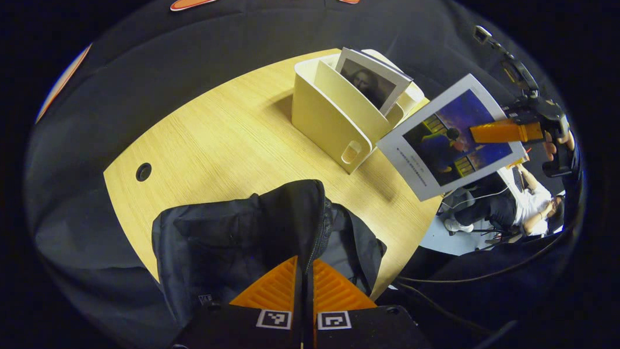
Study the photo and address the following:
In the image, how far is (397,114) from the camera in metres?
0.42

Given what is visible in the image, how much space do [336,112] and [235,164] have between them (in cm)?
26.1

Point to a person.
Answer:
(519, 208)

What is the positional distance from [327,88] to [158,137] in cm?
50.1

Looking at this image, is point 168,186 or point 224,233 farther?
point 168,186

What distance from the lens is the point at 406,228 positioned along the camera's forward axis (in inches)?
16.26

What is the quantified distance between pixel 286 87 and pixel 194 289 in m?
0.66

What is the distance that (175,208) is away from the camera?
288mm

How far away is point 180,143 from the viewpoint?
415 mm

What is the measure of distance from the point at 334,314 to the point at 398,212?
0.43 metres

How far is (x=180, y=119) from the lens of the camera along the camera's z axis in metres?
0.45

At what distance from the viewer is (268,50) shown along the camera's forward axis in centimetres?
51.2

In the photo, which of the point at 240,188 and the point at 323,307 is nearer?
the point at 323,307

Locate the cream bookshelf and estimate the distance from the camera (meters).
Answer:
(333, 115), 0.342 meters

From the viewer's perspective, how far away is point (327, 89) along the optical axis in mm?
409

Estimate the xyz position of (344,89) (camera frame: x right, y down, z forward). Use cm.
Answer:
(7.8, -21.8, 37.6)

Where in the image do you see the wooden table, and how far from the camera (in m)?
(222, 144), 0.431 m

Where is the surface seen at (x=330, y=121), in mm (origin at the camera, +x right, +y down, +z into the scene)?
(43, -122, 364)

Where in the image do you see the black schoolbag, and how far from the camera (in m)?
[233, 237], 0.294 m

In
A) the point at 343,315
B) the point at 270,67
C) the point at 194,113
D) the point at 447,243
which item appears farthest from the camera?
the point at 447,243

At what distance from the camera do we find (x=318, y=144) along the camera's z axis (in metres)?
0.46
